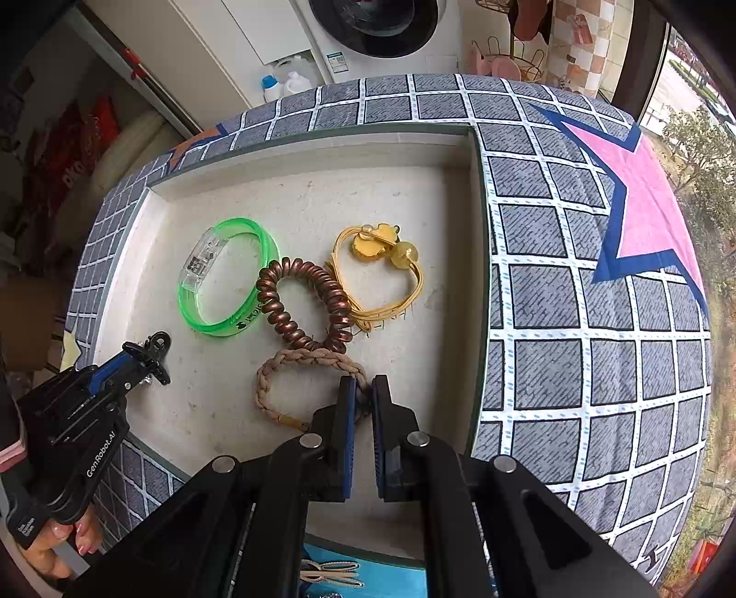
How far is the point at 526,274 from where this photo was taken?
0.418ft

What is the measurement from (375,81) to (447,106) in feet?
0.243

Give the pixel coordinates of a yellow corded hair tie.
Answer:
(381,272)

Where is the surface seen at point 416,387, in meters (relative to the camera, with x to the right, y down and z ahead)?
(0.026, 0.034, 0.126)

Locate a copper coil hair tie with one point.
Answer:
(299, 303)

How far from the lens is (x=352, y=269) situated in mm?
150

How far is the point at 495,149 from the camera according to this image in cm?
15.0

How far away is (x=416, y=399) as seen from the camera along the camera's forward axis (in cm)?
12.5

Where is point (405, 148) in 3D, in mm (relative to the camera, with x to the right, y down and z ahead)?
(27, -98, 146)

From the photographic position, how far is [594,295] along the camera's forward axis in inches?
4.49

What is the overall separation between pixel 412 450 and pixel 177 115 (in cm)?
132.7

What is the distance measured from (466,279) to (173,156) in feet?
1.187

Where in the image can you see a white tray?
(474,193)

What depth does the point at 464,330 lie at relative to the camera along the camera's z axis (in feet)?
0.411

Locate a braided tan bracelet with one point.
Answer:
[273,365]

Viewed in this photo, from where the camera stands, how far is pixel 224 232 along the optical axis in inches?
6.77

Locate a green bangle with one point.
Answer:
(226,275)

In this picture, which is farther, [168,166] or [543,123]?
[168,166]

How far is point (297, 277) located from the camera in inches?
5.89

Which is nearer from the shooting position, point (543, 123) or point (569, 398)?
point (569, 398)

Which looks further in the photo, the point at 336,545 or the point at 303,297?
the point at 303,297

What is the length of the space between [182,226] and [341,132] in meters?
0.163
